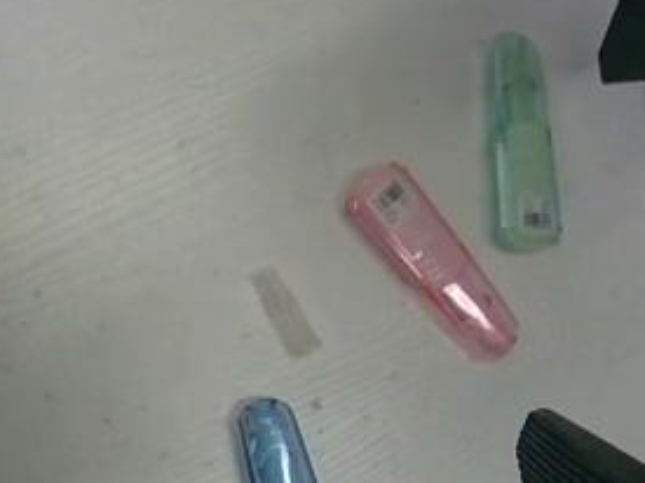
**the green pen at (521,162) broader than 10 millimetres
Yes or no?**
Yes.

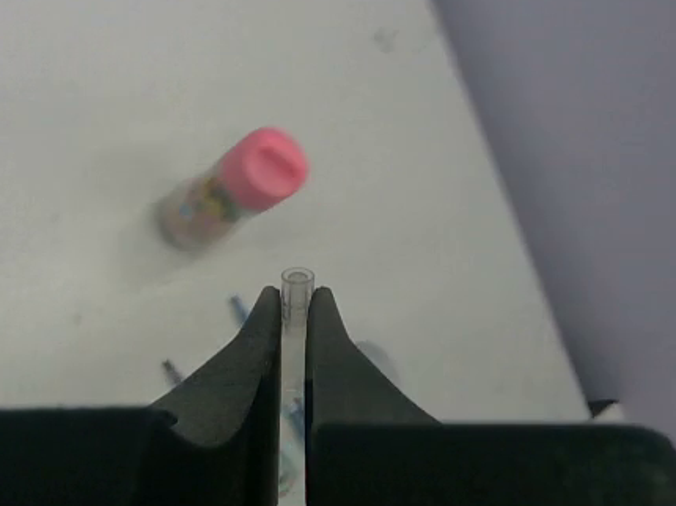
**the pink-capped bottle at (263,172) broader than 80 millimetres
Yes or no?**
No.

